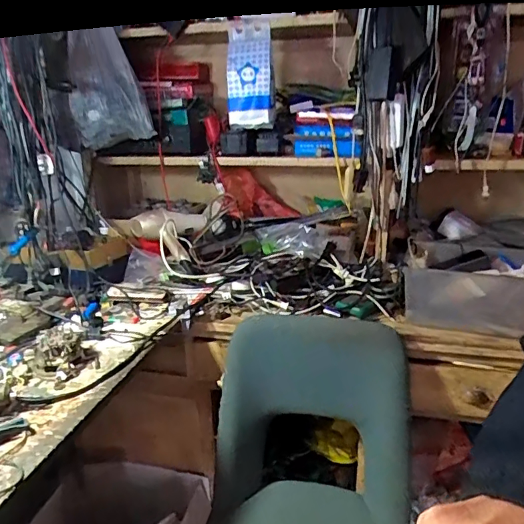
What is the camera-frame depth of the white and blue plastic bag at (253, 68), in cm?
125.3
